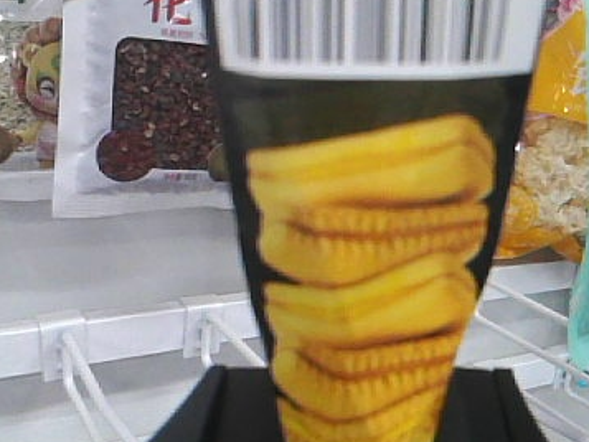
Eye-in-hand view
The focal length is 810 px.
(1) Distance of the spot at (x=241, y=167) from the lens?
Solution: 7.9cm
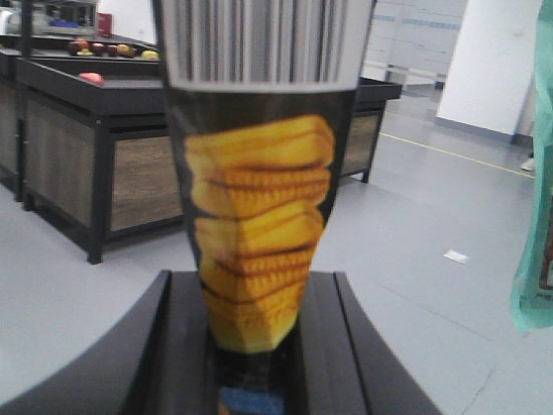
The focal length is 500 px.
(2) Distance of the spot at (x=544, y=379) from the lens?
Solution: 181.6cm
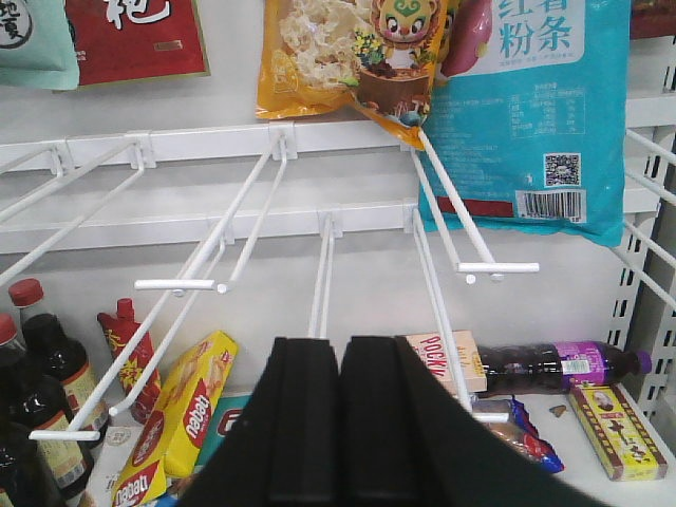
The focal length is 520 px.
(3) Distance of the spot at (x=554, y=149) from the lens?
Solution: 43.8cm
